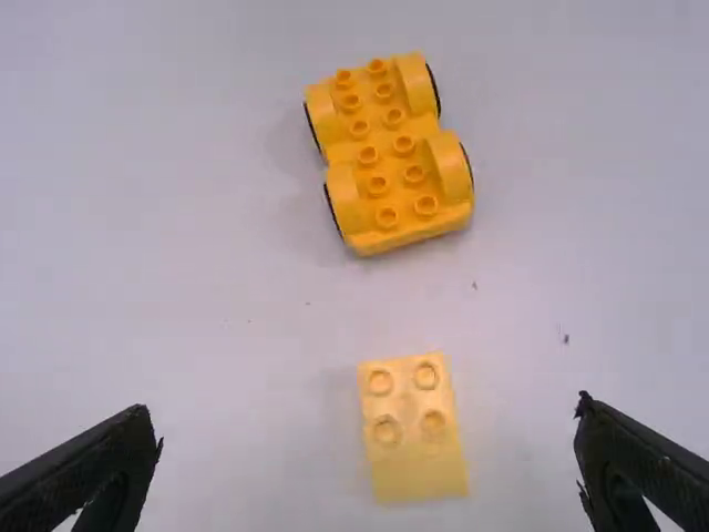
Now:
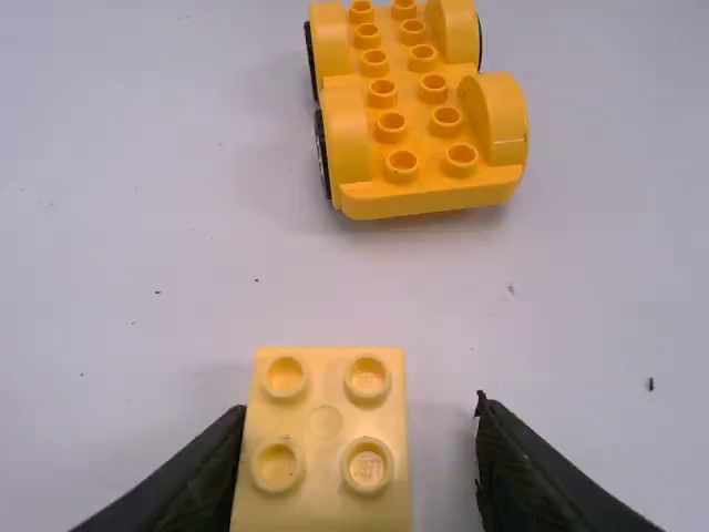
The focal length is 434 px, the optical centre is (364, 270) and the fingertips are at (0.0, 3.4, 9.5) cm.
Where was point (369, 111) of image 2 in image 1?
[360, 177]
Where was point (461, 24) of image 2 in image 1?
[417, 87]
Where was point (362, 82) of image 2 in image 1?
[352, 152]
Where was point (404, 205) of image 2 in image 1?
[393, 242]
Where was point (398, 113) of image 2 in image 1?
[380, 176]
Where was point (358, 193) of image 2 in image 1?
[361, 241]
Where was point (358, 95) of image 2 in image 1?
[351, 174]
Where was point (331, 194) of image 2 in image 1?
[343, 237]
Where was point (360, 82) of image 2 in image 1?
[351, 154]
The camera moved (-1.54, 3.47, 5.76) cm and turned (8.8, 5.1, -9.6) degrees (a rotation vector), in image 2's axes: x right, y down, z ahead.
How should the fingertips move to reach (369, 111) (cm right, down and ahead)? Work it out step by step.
Same point in image 1: (360, 177)
Lens distortion: small
Without the rotation = (360, 177) rotated by (-8.8, -5.1, 9.6) degrees = (332, 242)
Shift in y = 242 − 111 = 131 px
Pixels from centre = 242 − 270 = -28 px
Depth = (focal length × move down − pixels from centre × move ahead) / shift = (434 × 3.47 − (-28) × 5.76) / 131 = (1505.98 − (-161.28)) / 131 = 1667.26 / 131 = 12.7 cm
Right of the camera = (x − centre x) × depth / focal length = (369 − 364) × 12.7 / 434 = 0.1 cm
Down from the camera = (y − centre y) × depth / focal length = (111 − 270) × 12.7 / 434 = -4.7 cm
Offset = (right, down, depth) − fingertips = (0.1, -4.7, 12.7) − (0.0, 3.4, 9.5) = (0.1, -8.1, 3.2) cm
Between the fingers? no
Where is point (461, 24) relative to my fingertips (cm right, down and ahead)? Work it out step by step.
Same point in image 1: (417, 87)
Lens distortion: small
Without the rotation = (417, 87) rotated by (-8.8, -5.1, 9.6) degrees = (399, 170)
Shift in y = 170 − 24 = 146 px
Pixels from centre = 170 − 270 = -100 px
Depth = (focal length × move down − pixels from centre × move ahead) / shift = (434 × 3.47 − (-100) × 5.76) / 146 = (1505.98 − (-576)) / 146 = 2081.98 / 146 = 14.3 cm
Right of the camera = (x − centre x) × depth / focal length = (461 − 364) × 14.3 / 434 = 3.2 cm
Down from the camera = (y − centre y) × depth / focal length = (24 − 270) × 14.3 / 434 = -8.1 cm
Offset = (right, down, depth) − fingertips = (3.2, -8.1, 14.3) − (0.0, 3.4, 9.5) = (3.2, -11.5, 4.8) cm
Between the fingers? no
